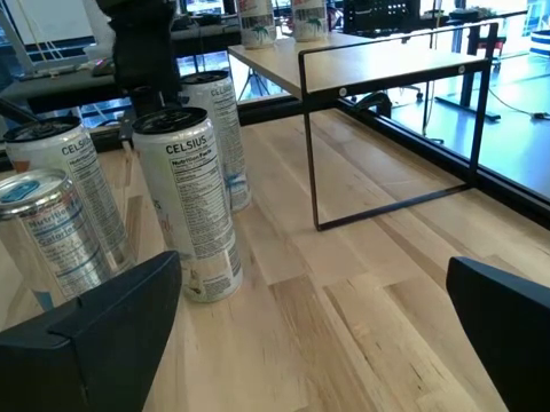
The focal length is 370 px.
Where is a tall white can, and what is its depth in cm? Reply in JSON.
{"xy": [261, 22], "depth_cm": 58.0}
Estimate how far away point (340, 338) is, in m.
0.277
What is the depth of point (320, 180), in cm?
49.7
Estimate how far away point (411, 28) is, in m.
2.377
